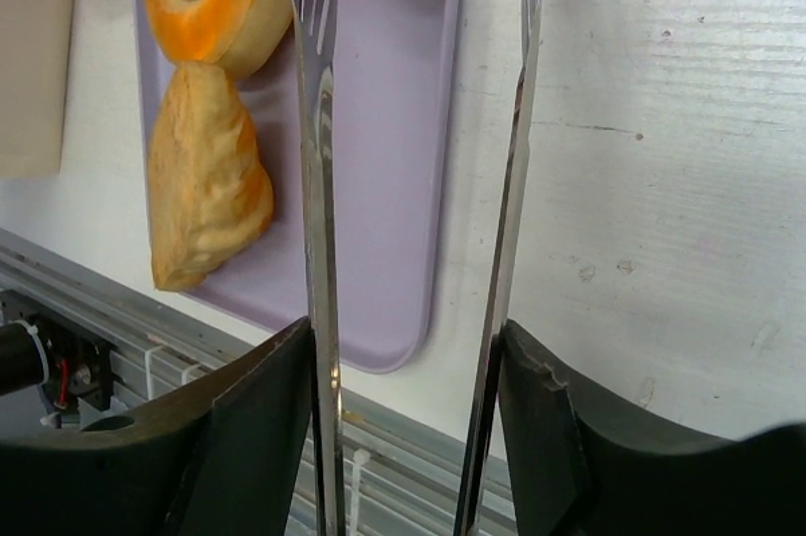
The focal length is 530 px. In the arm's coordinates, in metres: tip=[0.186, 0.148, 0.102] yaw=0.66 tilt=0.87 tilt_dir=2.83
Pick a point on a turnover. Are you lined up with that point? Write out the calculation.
Turnover: pixel (203, 177)
Where the gripper would land, going straight down: (532, 276)
Gap right in the picture ≈ -0.138 m
Gap up in the picture ≈ 0.039 m
Picture right, in the arm's axes = (cos(yaw), sin(yaw)) = (cos(0.66), sin(0.66)) = (0.790, 0.613)
Picture up, in the arm's axes = (-sin(yaw), cos(yaw)) = (-0.613, 0.790)
Move = gap right × picture right + gap up × picture up = -0.138 × (0.790, 0.613) + 0.039 × (-0.613, 0.790) = (-0.133, -0.054) m
Goal = tip + move = (0.186, 0.148) + (-0.133, -0.054) = (0.053, 0.094) m
Length of the move = √((-0.133)² + (-0.054)²) = 0.144 m
Lined up (within 0.02 m)? 0.144 ≥ 0.02, so no
